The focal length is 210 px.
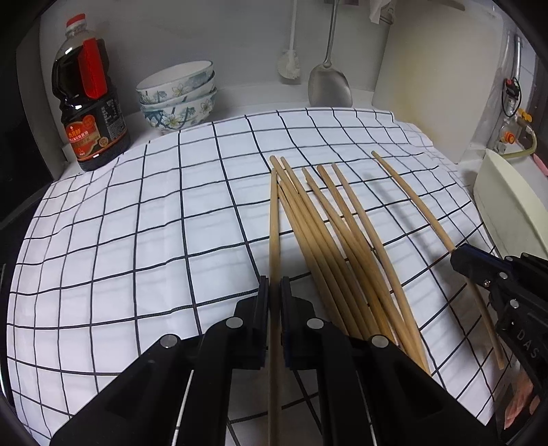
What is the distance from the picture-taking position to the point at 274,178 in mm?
206

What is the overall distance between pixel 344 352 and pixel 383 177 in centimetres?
22.4

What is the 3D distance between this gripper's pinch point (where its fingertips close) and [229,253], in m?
0.043

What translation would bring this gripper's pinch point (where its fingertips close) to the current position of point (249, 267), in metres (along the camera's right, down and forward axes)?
(-0.017, -0.008, 0.016)

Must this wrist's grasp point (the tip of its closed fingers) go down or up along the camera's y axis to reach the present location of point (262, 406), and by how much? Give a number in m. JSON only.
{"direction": "down", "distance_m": 0.065}

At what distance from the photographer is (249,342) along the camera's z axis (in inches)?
2.82

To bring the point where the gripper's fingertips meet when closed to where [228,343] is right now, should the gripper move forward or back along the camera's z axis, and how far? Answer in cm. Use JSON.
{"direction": "back", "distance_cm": 6.5}

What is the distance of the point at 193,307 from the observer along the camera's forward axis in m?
0.124

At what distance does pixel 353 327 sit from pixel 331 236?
0.243 ft

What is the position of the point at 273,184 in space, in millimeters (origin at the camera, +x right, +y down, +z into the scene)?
(-1, -44, 201)

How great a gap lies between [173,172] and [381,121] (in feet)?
1.157

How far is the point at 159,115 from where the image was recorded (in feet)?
0.713

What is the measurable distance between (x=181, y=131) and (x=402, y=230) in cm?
28.7

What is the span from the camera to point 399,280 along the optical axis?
143 mm

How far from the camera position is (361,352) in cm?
6.6

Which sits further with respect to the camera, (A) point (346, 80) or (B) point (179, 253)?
(A) point (346, 80)

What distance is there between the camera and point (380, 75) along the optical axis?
36.9cm

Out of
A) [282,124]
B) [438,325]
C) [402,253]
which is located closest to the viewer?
[438,325]

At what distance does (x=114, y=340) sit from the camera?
0.099 m

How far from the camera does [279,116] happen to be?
0.270 metres

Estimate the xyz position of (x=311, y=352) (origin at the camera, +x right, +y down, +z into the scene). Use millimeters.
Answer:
(14, 46, 68)

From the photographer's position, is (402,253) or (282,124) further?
(282,124)

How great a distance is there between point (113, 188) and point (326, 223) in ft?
0.762

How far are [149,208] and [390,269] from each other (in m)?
0.220

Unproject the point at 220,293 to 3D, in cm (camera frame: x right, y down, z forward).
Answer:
(-3.6, 4.3, 13.2)

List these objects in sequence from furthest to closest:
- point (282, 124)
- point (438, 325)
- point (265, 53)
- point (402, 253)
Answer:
point (265, 53) → point (282, 124) → point (402, 253) → point (438, 325)

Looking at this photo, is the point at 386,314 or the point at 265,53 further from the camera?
the point at 265,53
